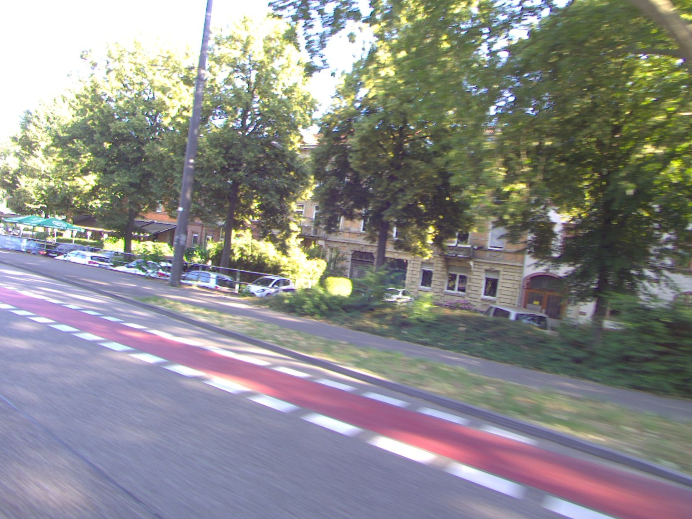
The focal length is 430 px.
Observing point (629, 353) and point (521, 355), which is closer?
point (629, 353)

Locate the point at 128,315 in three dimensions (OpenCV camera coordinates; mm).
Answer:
(-4752, 1193, 9322)

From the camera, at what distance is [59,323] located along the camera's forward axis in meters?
7.43

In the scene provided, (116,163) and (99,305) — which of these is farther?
(116,163)

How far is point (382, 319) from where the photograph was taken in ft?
35.7

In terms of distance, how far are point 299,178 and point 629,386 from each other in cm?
2386

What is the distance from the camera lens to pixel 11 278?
43.7ft

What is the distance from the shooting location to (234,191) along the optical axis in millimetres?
28175

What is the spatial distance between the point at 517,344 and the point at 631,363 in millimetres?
1974

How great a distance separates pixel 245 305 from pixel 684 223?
15005mm

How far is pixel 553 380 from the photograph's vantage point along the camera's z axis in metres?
7.34

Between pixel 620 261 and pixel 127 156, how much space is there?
30.0m

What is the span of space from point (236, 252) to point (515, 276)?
21.8m

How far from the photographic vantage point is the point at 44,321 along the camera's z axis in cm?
740

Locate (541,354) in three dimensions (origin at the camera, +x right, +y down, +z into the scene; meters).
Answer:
(3.84, 1.79, 8.32)

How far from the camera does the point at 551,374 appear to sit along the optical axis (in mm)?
7781

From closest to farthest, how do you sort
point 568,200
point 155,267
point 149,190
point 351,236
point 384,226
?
point 568,200, point 155,267, point 384,226, point 149,190, point 351,236

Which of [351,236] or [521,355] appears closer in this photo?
[521,355]

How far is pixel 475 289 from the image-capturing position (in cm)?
3256

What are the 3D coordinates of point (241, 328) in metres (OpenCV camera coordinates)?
(-2.18, 1.38, 8.86)

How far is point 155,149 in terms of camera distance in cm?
2781

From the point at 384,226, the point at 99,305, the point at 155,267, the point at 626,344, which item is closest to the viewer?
the point at 626,344

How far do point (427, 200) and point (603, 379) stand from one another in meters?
13.8
